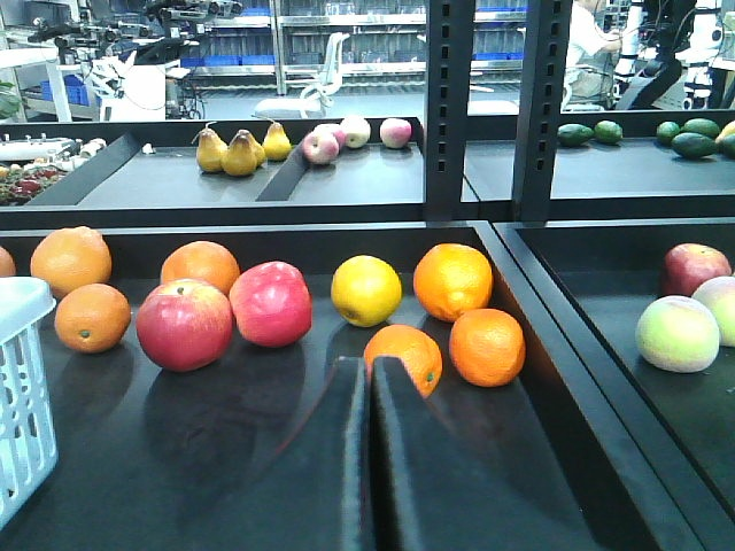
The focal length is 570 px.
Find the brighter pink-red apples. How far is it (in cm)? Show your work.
Position in the image: (184, 324)
Edge pixels: (136, 325), (232, 325)
Apparent size = 232 - 136 = 96 px
Actual size ≈ 9.3 cm
Distance from the camera = focal length × actual size / apparent size = 570 × 9.3 / 96 = 55.2 cm
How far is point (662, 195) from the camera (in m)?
0.88
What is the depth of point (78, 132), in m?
1.50
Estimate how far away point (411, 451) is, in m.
0.08
